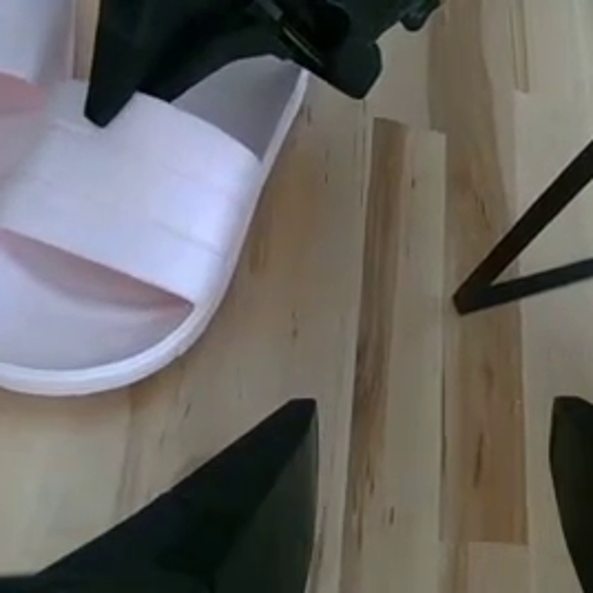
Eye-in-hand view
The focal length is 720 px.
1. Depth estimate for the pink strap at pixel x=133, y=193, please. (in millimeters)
291
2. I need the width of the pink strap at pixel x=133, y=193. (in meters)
0.090
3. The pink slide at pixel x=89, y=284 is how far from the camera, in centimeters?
30.7
